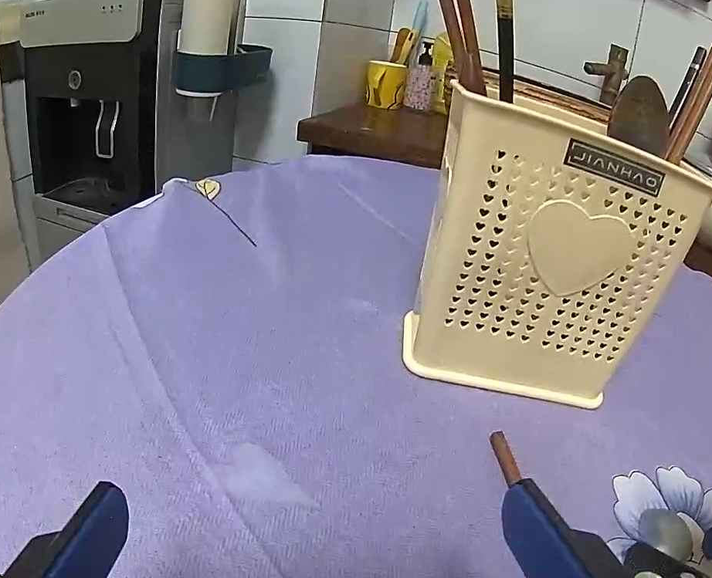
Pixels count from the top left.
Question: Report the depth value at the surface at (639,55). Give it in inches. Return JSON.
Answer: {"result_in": 35.1}

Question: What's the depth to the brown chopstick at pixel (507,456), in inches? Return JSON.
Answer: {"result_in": 8.6}

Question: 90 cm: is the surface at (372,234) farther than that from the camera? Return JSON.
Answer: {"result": false}

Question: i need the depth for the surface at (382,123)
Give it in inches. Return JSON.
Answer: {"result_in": 34.2}

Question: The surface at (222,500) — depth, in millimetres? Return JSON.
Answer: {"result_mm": 177}

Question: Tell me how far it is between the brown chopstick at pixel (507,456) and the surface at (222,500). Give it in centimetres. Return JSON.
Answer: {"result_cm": 13.8}

